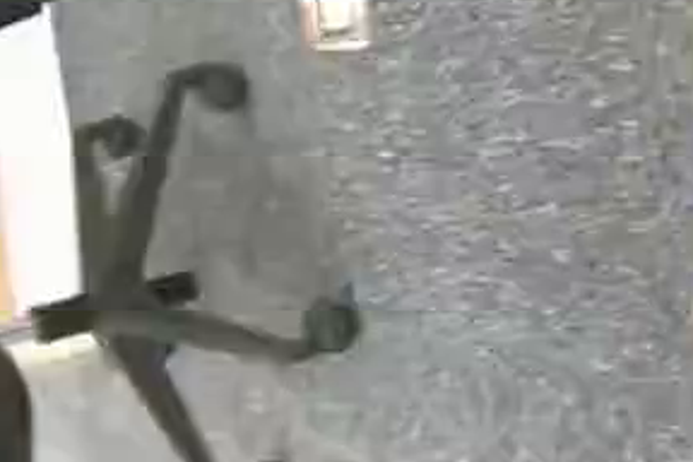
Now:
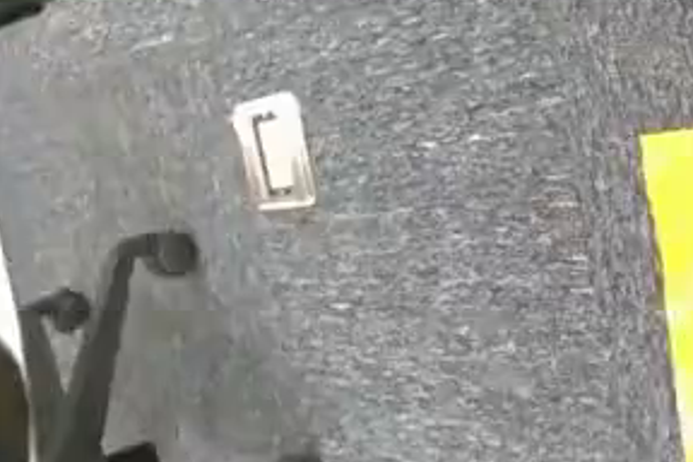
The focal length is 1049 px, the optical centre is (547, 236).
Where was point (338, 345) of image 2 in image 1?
[379, 193]
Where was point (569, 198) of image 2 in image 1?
[626, 61]
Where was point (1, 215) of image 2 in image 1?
[58, 35]
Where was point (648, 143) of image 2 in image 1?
out of view
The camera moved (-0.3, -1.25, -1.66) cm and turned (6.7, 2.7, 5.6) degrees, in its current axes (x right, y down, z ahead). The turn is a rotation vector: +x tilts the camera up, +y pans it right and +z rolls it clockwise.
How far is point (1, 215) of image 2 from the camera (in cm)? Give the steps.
Same point in image 1: (58, 35)
Lens distortion: small
Corrected for the turn = (58, 35) rotated by (-6.7, -2.7, -5.6) degrees = (-8, 208)
Parallax in x = -8 - 1 = -9 px, too small to triangulate
Depth ≈ 159.3 cm
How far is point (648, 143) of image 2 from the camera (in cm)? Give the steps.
Same point in image 1: out of view, so can't triangulate
Depth ≈ 72.1 cm
